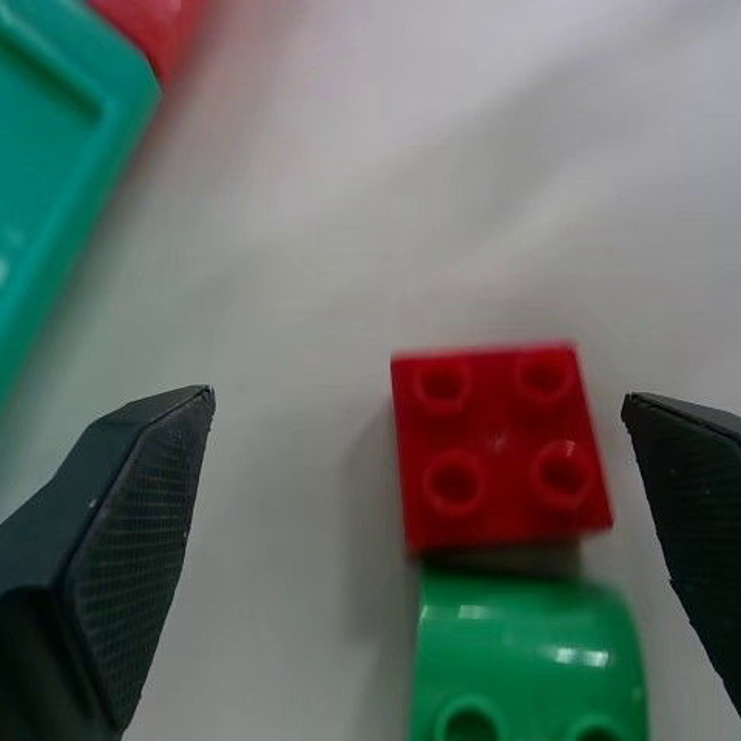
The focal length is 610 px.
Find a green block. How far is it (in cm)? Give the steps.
Location: (524, 680)
Edges: (416, 654), (641, 654)
Span in pixels = 641 - 416 = 225 px
Real span ~ 3.3 cm
Distance from the camera = focal length * real span / span in pixels = 610 * 3.3 / 225 = 8.9 cm
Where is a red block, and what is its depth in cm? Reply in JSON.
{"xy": [500, 442], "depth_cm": 10.2}
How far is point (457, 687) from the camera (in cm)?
8.6
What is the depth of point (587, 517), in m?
0.10
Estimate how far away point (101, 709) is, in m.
0.06
